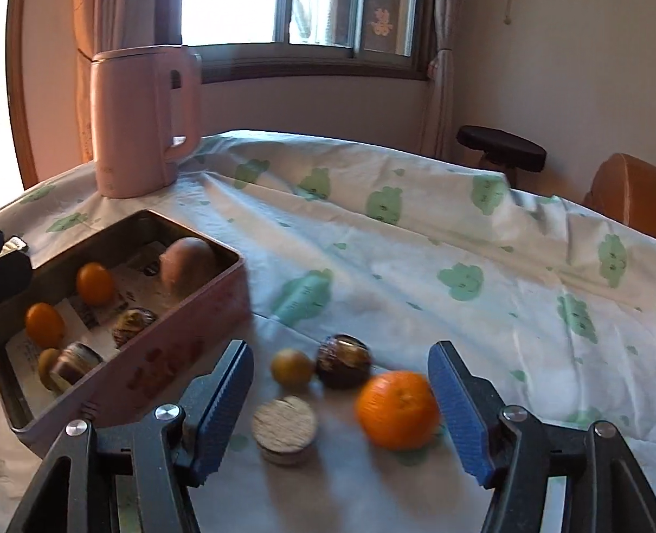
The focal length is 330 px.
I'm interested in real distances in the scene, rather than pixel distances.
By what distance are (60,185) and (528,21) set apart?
261.7cm

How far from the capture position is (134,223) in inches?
11.06

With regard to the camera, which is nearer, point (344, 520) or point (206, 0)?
point (344, 520)

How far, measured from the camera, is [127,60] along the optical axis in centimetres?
31.0

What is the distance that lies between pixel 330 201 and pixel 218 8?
1.213 m

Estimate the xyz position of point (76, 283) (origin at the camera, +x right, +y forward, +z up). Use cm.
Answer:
(-23.3, 24.3, -1.7)

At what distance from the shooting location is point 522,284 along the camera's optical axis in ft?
0.959

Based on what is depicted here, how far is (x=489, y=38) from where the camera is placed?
1758 mm

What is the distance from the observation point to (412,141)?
7.156ft

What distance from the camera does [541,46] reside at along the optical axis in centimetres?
153.7

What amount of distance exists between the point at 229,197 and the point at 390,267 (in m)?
0.220

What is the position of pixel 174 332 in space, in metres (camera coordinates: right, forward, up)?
(-0.093, 0.183, -0.040)

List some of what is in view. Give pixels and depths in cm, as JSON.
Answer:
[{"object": "mangosteen", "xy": [343, 360], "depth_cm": 19.4}, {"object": "round cut slice", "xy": [284, 428], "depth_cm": 14.8}, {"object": "pink metal tin", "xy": [173, 352], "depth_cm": 18.6}, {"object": "small brown-yellow fruit", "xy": [292, 365], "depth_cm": 18.8}, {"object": "stool", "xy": [501, 154], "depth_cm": 167.6}]

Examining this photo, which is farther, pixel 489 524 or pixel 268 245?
pixel 268 245

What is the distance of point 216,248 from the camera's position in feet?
0.807

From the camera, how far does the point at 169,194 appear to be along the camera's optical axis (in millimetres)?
418

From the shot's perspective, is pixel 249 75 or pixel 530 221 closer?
pixel 530 221

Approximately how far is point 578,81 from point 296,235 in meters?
2.355
